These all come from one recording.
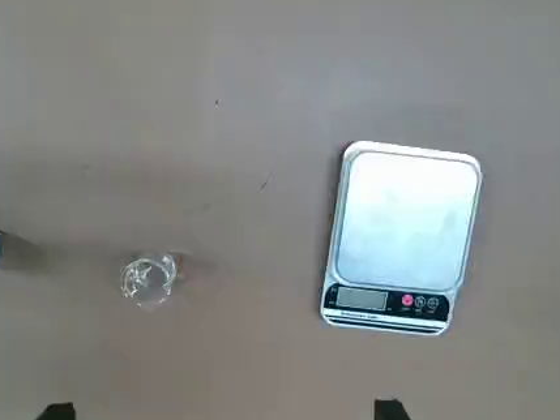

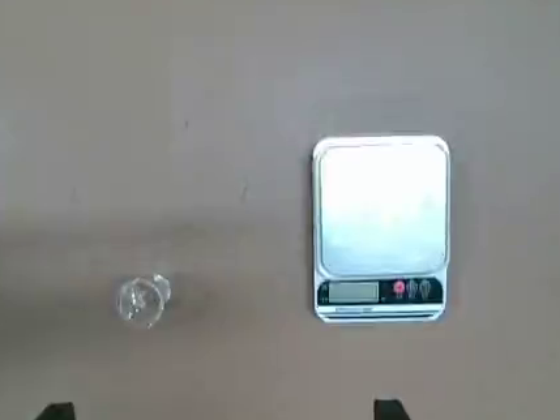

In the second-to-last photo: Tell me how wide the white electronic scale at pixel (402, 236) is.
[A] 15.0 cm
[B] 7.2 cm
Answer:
A
